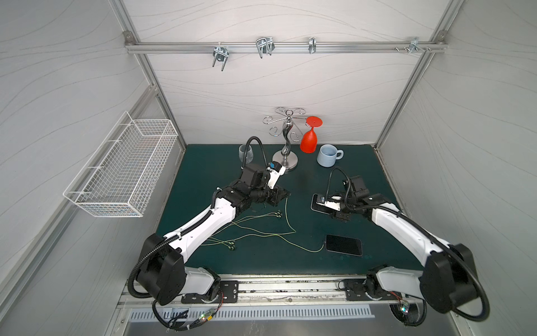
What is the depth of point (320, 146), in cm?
111.9
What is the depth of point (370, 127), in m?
1.182
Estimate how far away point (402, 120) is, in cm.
106.0
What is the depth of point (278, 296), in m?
0.744
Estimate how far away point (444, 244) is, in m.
0.451
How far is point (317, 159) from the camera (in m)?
1.169
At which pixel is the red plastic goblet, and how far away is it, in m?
(308, 144), 0.998 m
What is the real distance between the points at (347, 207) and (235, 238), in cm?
48.5
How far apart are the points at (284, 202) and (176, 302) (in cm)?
53.1
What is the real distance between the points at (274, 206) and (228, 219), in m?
0.187
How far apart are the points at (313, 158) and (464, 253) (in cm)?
79.5
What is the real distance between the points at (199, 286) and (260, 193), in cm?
31.9
